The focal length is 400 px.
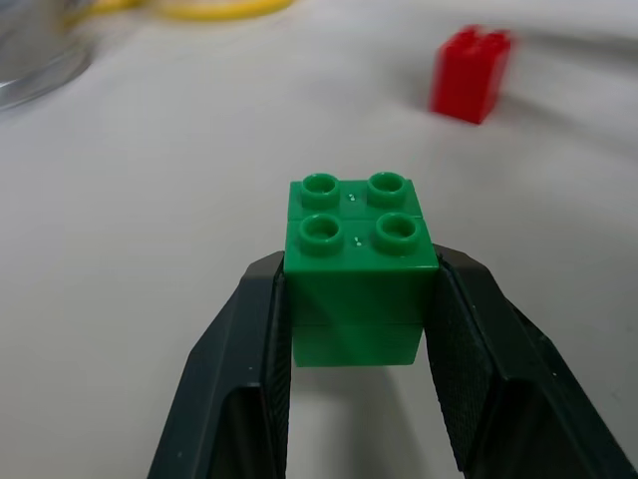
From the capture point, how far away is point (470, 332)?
6.5 centimetres

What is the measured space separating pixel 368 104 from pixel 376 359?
178mm

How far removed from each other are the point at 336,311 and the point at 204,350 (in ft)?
0.105

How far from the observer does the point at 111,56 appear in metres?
0.308

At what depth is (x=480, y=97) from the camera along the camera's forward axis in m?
0.206

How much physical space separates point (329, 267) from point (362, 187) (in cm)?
3.1

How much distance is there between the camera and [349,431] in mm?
102

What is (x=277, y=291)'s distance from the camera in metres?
0.076

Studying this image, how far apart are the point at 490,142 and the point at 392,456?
172 mm

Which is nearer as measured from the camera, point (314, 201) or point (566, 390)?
point (566, 390)

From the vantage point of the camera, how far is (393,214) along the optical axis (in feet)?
0.286

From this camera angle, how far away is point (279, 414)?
0.221 feet

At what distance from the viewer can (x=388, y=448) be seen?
10.0 cm

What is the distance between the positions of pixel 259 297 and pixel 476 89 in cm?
18.5

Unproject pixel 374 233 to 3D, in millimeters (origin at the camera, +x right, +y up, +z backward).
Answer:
(12, 2, -85)

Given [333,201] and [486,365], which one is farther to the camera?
[333,201]

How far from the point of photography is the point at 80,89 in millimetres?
272

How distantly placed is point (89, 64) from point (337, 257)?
0.314 m

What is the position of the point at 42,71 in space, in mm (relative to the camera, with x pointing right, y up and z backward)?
(-187, 115, -263)

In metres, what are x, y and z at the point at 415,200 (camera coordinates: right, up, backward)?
(0.024, 0.010, -0.097)
